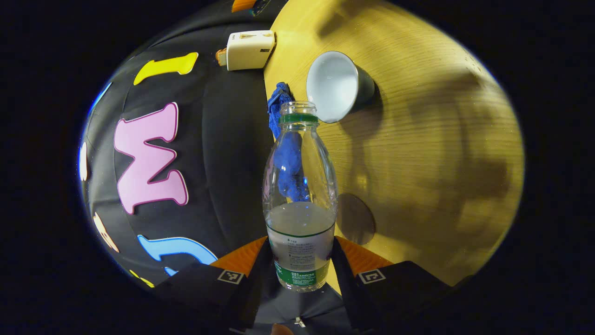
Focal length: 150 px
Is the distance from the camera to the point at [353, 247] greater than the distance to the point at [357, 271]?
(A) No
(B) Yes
B
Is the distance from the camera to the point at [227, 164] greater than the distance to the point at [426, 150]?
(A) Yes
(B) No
A
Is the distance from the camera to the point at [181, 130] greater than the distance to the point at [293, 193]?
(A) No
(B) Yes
B
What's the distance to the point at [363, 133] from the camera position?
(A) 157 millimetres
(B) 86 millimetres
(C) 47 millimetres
A
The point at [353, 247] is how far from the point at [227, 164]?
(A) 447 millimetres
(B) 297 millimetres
A
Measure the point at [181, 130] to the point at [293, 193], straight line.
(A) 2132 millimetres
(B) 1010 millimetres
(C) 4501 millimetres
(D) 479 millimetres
D
